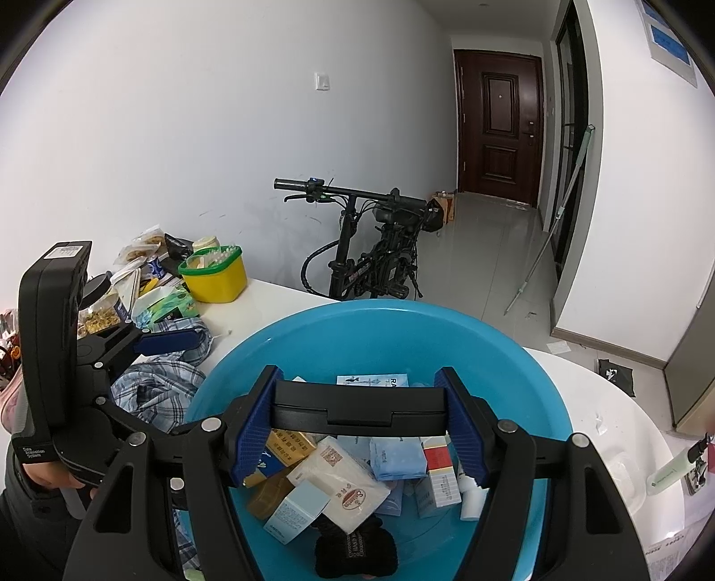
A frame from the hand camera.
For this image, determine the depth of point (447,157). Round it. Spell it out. two hundred eighty-nine centimetres
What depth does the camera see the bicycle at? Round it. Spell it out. one hundred twenty-one centimetres
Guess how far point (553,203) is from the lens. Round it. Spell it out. two hundred twenty-seven centimetres
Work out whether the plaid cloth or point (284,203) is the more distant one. point (284,203)
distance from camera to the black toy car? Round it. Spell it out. no black toy car visible
